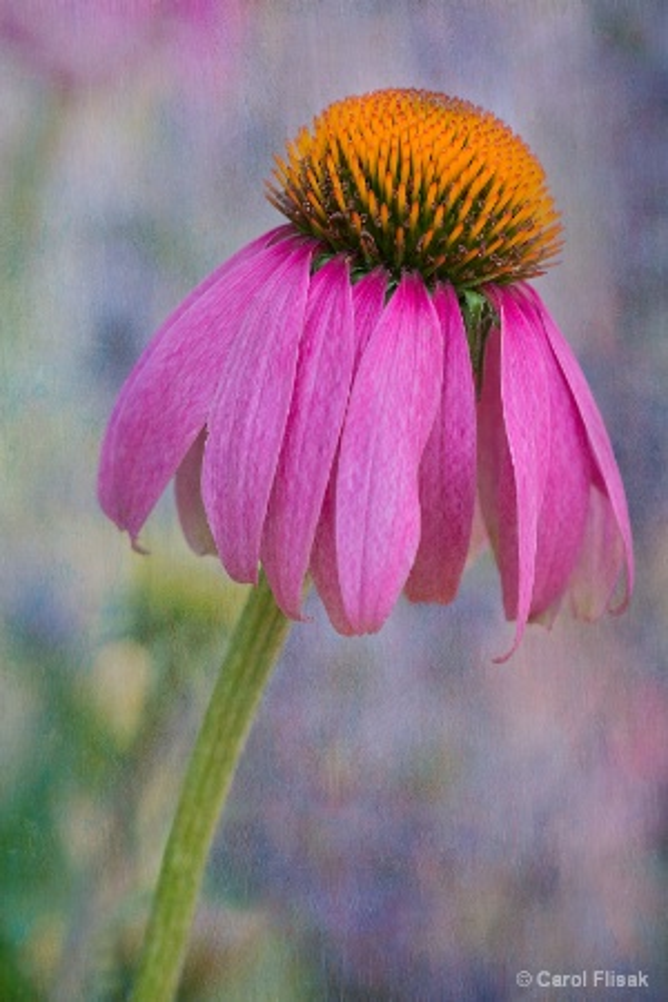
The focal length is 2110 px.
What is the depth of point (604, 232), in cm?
28.4
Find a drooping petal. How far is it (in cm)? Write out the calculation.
Pixel: (515, 453)
Edges: (502, 288), (515, 649)
Apparent size = sqrt((515 - 502)**2 + (649 - 288)**2) = 361 px
True size ~ 4.0 cm
Distance = focal length * true size / apparent size = 2110 * 4.0 / 361 = 23.4 cm
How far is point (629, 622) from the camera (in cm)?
28.8
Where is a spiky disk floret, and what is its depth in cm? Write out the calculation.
Pixel: (419, 190)
Edges: (277, 159), (560, 226)
Apparent size = sqrt((560 - 277)**2 + (226 - 159)**2) = 291 px
True size ~ 3.2 cm
Distance = focal length * true size / apparent size = 2110 * 3.2 / 291 = 23.2 cm
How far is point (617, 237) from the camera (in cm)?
28.6
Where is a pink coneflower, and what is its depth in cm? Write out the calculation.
Pixel: (381, 384)
Edges: (377, 629), (386, 94)
Apparent size = sqrt((386 - 377)**2 + (629 - 94)**2) = 535 px
True size ~ 5.9 cm
Distance = focal length * true size / apparent size = 2110 * 5.9 / 535 = 23.3 cm
